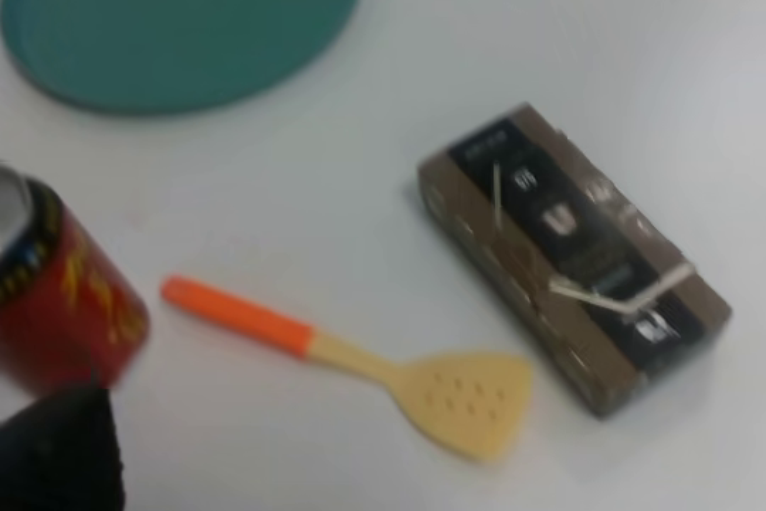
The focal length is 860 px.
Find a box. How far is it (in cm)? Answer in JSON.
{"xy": [573, 253], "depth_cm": 38.0}
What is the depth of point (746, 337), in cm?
40.0
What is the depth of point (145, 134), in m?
0.481
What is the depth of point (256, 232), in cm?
44.1
